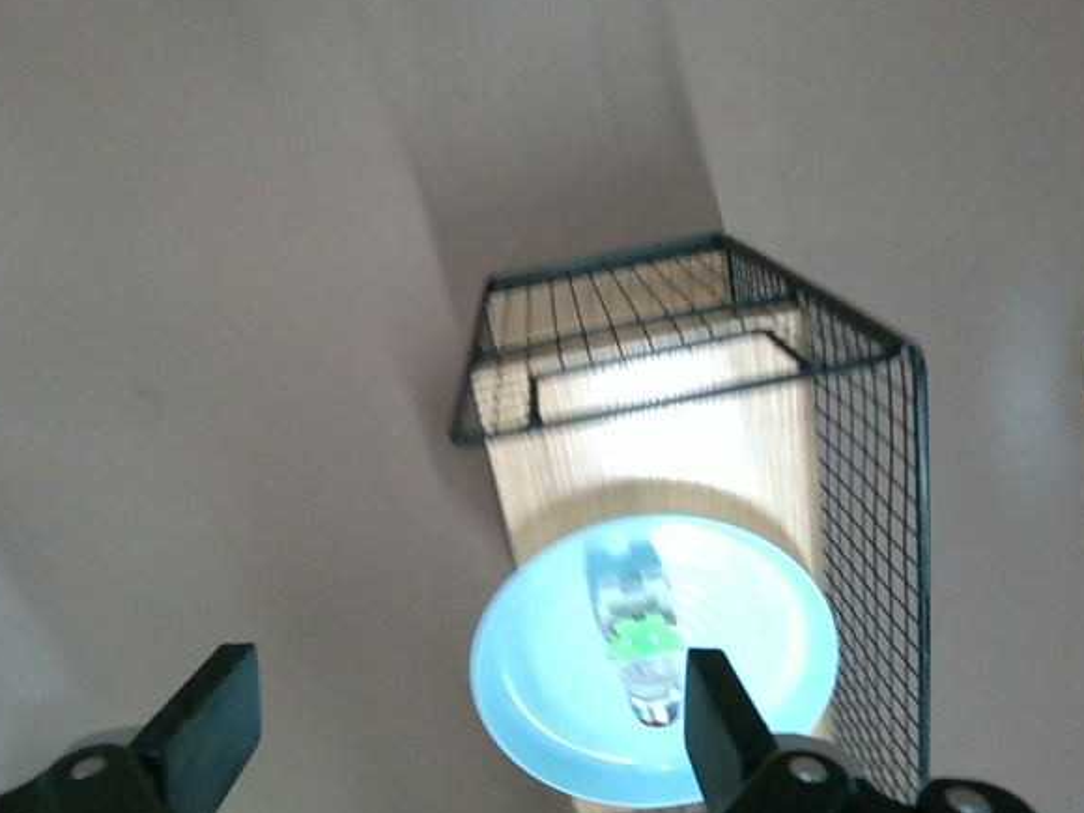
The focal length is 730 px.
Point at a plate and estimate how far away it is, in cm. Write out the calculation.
Location: (584, 638)
Edge pixels: (501, 748), (799, 566)
Span in pixels = sqrt((799 - 501)^2 + (748 - 566)^2) = 349 px
True span ≈ 18.6 cm
Distance = focal length * true span / span in pixels = 730 * 18.6 / 349 = 38.9 cm
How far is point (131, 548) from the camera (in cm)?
54.8
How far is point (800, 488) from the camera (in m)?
0.354
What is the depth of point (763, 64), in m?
0.422
